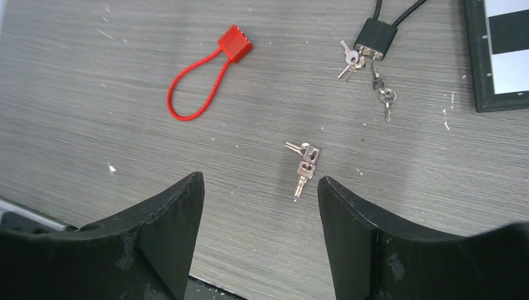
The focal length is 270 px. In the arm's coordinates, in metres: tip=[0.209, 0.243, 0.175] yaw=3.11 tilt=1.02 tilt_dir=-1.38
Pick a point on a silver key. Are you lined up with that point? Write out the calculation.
Silver key: pixel (388, 95)
Where the gripper would land if lowered straight down: (310, 179)
Error right in the picture ≈ 0.082 m
Error up in the picture ≈ 0.089 m
Picture right, in the arm's axes = (cos(yaw), sin(yaw)) = (cos(3.11), sin(3.11)) = (-1.000, 0.032)
Picture up, in the arm's axes = (-sin(yaw), cos(yaw)) = (-0.032, -1.000)
Move = error right * picture right + error up * picture up = 0.082 * (-1.000, 0.032) + 0.089 * (-0.032, -1.000) = (-0.085, -0.086) m
Goal = tip + move = (0.209, 0.243) + (-0.085, -0.086) = (0.124, 0.157) m
Distance to move = sqrt((-0.085)^2 + (-0.086)^2) = 0.121 m
Lined up (within 0.02 m)? 0.121 >= 0.02, so no
